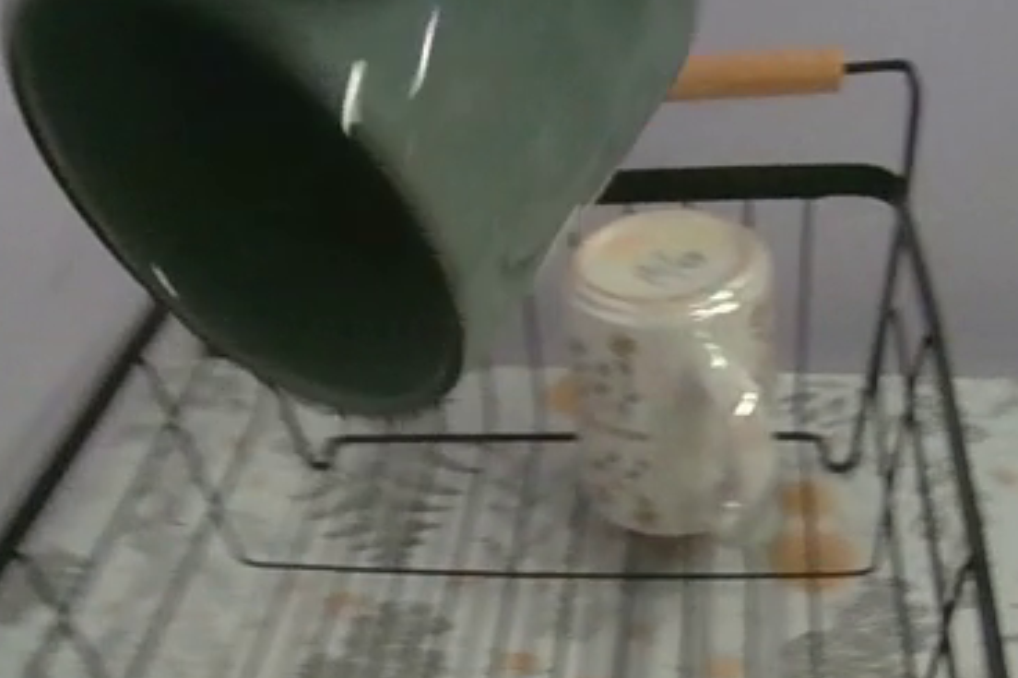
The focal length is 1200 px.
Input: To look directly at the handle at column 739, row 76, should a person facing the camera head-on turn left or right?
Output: left
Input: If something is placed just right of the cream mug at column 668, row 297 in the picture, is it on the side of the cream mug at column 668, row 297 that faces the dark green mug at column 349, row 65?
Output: no
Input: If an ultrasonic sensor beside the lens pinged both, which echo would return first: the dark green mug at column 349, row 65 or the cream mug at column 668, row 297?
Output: the dark green mug
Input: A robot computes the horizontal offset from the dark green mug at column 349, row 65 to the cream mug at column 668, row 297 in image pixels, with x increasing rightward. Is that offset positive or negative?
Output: positive
